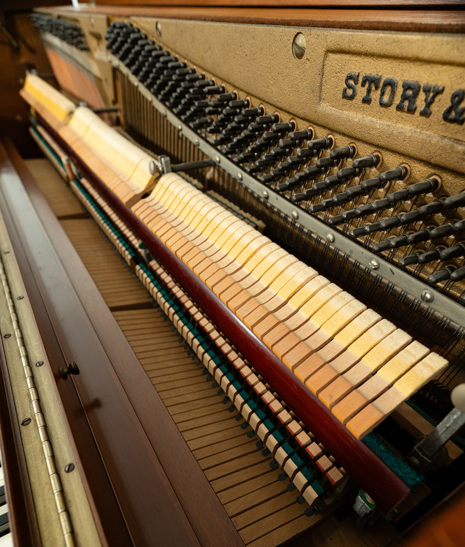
The real width of the metal rod at (192, 165) is roughly 0.012 meters.
